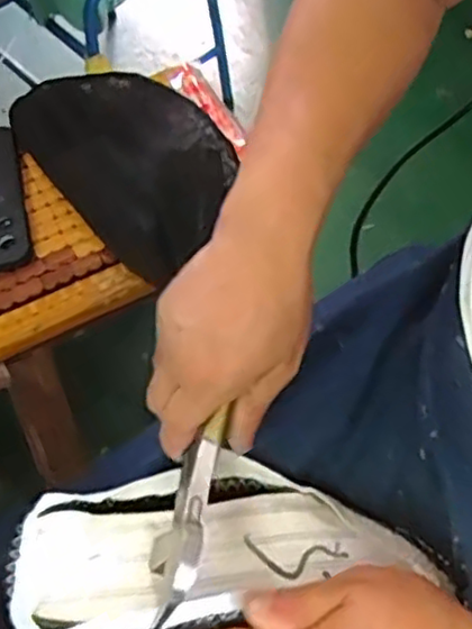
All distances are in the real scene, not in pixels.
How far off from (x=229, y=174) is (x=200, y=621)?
14.43 inches

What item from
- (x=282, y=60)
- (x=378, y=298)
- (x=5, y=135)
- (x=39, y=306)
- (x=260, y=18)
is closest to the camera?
(x=282, y=60)

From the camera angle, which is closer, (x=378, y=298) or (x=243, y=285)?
(x=243, y=285)

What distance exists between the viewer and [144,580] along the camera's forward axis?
0.403 m

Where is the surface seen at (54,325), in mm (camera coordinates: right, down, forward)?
(-153, 9, 613)

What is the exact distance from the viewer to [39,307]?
0.615 m

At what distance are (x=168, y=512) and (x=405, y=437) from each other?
0.150 meters

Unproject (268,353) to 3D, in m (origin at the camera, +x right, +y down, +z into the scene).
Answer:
(0.017, 0.020, 0.391)

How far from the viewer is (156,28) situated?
1.446 meters

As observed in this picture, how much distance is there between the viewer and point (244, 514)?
43.9cm

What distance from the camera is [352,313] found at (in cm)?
47.7

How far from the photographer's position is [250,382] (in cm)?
39.6

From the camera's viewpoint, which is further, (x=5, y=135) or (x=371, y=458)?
(x=5, y=135)

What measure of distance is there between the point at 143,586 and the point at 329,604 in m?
0.097

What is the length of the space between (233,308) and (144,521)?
136 mm

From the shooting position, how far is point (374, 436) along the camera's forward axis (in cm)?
46.1

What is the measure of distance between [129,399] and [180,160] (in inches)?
22.68

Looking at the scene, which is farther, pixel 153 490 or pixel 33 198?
pixel 33 198

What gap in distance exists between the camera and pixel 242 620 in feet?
1.309

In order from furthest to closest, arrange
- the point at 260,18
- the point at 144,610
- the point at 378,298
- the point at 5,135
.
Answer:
the point at 260,18
the point at 5,135
the point at 378,298
the point at 144,610

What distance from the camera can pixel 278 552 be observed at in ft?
1.409

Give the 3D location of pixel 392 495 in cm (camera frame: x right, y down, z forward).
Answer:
(9.6, 11.0, 46.7)

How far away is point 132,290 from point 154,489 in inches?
9.14
